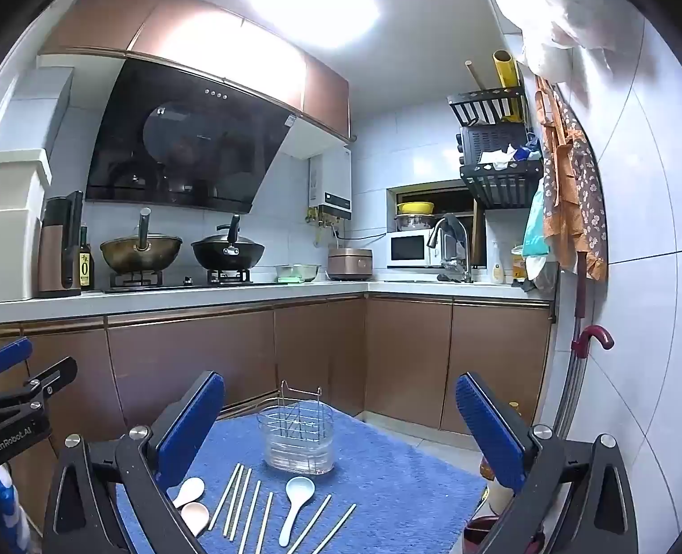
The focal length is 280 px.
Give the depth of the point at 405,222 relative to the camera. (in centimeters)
The depth is 187.9 centimeters.
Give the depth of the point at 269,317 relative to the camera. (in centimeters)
The depth is 91.0 centimeters.
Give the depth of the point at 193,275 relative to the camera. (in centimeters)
The depth is 122.1 centimeters.
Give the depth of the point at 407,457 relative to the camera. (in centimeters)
The depth is 47.5 centimeters.
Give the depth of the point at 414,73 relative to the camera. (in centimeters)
The depth is 139.9 centimeters.
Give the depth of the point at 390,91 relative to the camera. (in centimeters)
The depth is 164.6 centimeters.
